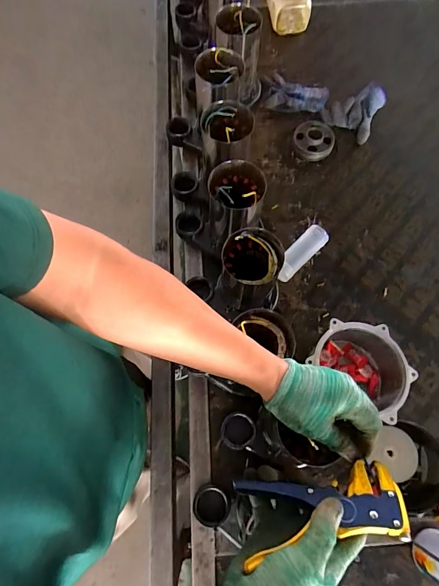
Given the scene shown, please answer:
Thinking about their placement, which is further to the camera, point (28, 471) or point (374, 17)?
point (374, 17)

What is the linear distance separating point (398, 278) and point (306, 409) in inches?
16.63

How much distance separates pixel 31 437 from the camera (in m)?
0.28

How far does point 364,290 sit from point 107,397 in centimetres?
50.6

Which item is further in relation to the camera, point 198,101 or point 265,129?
point 265,129

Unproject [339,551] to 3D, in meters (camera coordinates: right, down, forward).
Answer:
(0.114, 0.246, 0.330)

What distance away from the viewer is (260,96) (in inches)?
31.96

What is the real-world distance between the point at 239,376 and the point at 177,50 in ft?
3.39

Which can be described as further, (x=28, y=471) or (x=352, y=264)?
(x=352, y=264)

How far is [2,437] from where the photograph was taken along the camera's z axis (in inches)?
9.92

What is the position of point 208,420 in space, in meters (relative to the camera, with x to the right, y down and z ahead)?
(-0.019, 0.219, 0.597)

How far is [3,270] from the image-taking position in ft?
0.86

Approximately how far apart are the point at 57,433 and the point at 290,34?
41.32 inches

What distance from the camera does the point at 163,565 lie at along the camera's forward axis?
0.55 metres

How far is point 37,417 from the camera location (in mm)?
290

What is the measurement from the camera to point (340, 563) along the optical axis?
0.32m

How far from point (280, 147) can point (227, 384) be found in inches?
20.76

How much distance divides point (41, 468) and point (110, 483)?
119 millimetres

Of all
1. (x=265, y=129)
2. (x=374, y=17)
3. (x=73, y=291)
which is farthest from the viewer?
(x=374, y=17)

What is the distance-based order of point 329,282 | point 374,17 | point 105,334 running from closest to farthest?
point 105,334 → point 329,282 → point 374,17

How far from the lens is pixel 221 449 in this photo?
0.57 meters

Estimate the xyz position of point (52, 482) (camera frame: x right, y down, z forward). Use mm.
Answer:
(-142, 161, 294)

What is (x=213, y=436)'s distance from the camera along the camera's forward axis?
579mm
